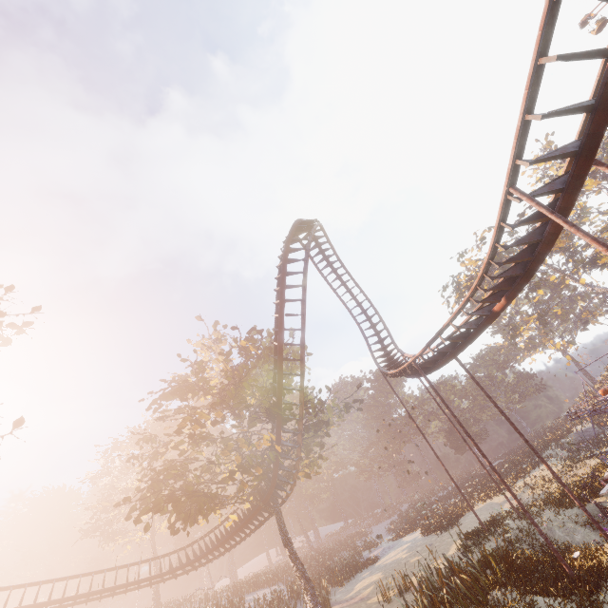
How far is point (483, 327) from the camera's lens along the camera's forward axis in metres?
12.9

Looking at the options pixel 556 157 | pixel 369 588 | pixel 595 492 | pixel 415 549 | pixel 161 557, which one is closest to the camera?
pixel 556 157

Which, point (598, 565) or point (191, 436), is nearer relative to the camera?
point (598, 565)

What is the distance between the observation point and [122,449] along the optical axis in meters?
44.7

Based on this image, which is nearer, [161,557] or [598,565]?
[598,565]

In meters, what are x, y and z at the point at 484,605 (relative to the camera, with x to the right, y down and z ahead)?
(5.86, 9.81, 9.89)

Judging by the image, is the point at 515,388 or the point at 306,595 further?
the point at 515,388

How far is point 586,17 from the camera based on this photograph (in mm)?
39000

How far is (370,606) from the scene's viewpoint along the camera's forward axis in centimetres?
1747

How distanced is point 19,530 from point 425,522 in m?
82.2

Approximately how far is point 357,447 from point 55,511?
69686 millimetres

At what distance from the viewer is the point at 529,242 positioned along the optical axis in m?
9.06

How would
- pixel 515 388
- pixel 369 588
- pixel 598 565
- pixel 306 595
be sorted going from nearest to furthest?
pixel 598 565 → pixel 306 595 → pixel 369 588 → pixel 515 388

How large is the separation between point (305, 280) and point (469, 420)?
5016 centimetres

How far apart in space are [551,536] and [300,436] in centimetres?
1336

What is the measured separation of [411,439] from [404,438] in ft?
10.9

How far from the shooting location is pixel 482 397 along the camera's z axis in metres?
69.3

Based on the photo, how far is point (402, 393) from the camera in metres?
78.6

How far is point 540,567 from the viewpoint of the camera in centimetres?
1180

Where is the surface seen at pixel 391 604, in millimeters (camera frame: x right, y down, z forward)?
(4693, 16057, 16234)

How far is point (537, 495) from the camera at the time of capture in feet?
74.4

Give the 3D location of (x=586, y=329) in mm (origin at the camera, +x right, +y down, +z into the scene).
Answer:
(41371, 3685, 44500)

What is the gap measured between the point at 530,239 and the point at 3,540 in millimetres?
101706
